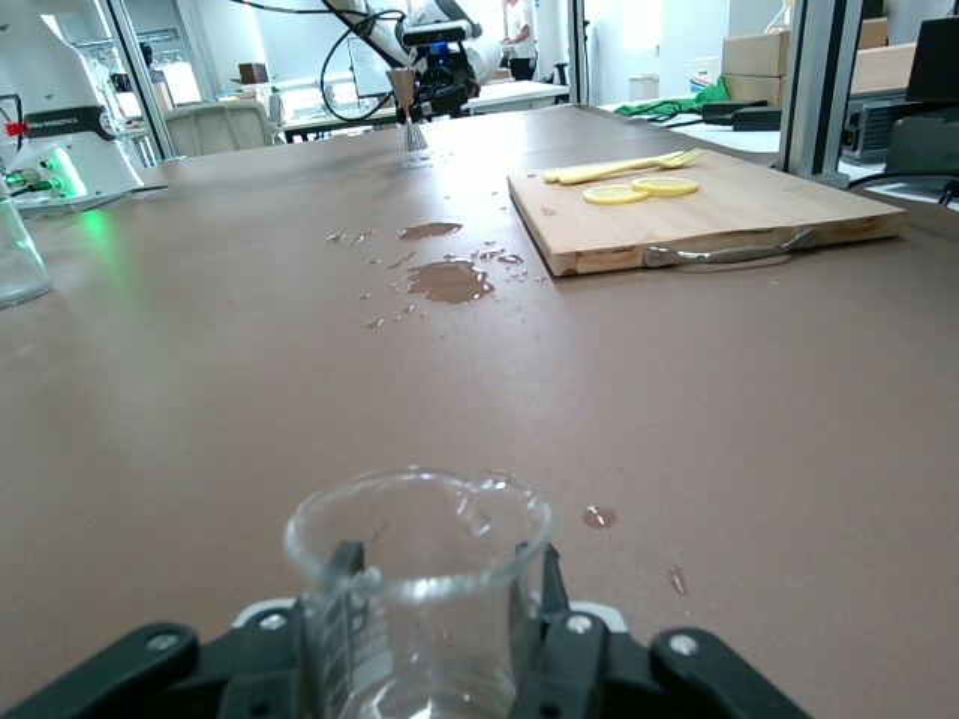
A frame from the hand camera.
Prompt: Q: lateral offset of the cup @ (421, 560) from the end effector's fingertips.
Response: Left: 0.7 centimetres.

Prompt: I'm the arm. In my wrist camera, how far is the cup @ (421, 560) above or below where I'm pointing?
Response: Up: 0.3 centimetres.

